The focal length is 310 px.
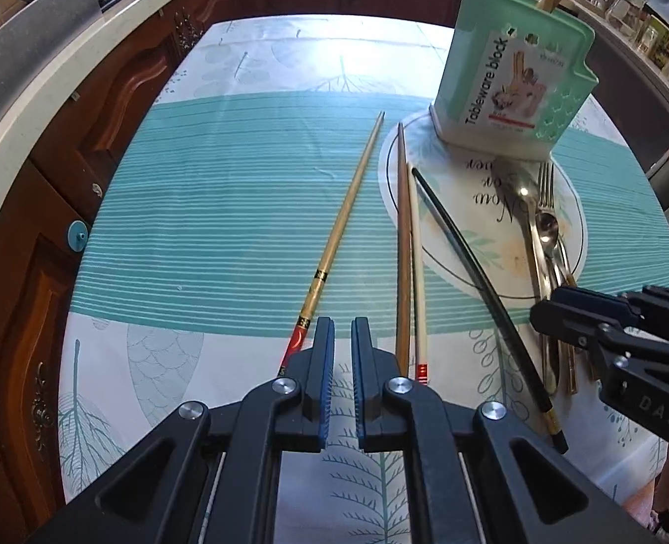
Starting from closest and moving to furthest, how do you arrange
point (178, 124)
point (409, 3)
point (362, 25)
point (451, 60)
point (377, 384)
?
1. point (377, 384)
2. point (451, 60)
3. point (178, 124)
4. point (362, 25)
5. point (409, 3)

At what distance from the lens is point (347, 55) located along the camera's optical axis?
30.3 centimetres

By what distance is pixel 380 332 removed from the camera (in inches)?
6.98

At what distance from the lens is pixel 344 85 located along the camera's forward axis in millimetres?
275

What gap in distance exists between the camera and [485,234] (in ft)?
0.66

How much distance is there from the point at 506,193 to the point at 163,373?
0.28m

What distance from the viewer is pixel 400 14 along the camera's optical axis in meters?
0.73

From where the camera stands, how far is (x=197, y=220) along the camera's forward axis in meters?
0.21

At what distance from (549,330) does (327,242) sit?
0.502ft

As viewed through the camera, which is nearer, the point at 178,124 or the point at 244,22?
the point at 178,124

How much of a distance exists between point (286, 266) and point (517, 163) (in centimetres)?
21.7

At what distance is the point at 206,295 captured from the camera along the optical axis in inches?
7.35

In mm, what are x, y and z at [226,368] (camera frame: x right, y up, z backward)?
(-64, -58, -168)

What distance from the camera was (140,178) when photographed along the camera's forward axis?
227 millimetres

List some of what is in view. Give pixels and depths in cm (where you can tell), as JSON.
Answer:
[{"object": "green tableware holder", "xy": [510, 64], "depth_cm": 15.1}, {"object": "kitchen counter", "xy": [29, 113]}, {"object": "round placemat", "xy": [495, 228], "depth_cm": 20.2}, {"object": "white chopstick", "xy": [418, 278], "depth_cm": 18.8}]

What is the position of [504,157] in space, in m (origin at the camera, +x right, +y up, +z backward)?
(0.151, 0.100, -0.230)

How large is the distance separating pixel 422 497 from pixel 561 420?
7.07 inches

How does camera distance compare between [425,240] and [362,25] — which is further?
[362,25]
